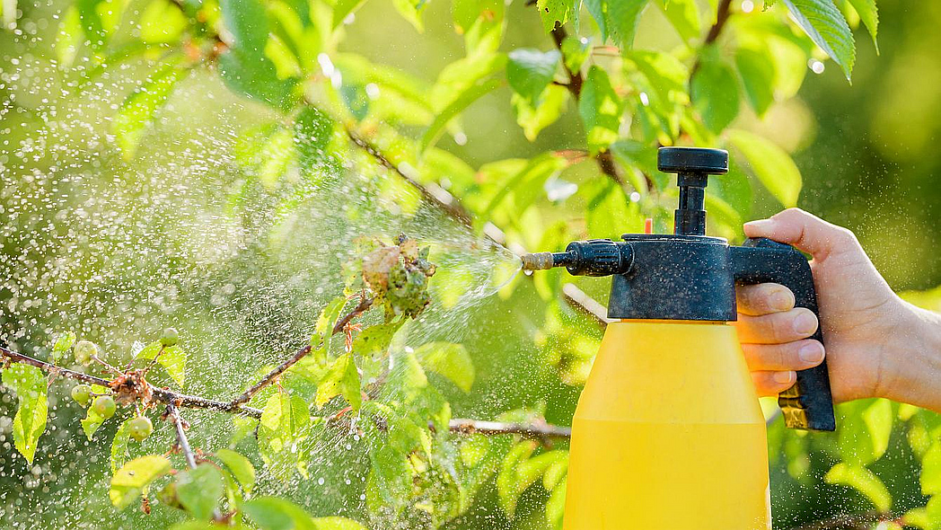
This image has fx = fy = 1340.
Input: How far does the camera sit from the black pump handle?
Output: Maybe 764 millimeters.
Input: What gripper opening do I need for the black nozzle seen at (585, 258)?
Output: roughly 17 millimeters
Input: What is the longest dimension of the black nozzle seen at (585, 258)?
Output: Probably 55 millimeters.
